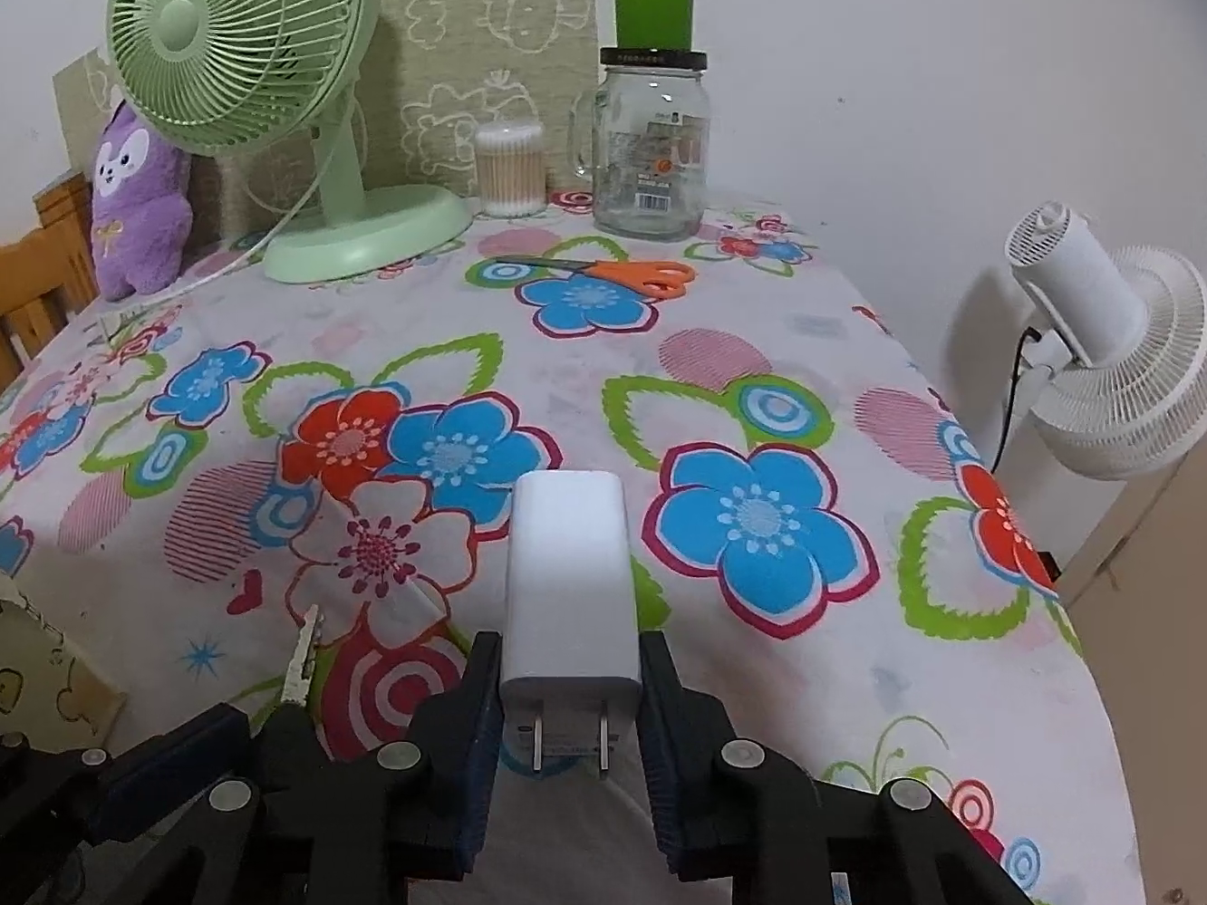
For a two-finger grasp, how wide is the white charger? Roughly is fine. Tell me briefly. Probably around 26 millimetres.
What's the distance from my viewpoint to the white charger? Roughly is fine. Tell me briefly. Close to 106 millimetres.
How far does the white charger extend at its longest? Roughly is fine. Answer in a sentence. It's about 67 millimetres long.
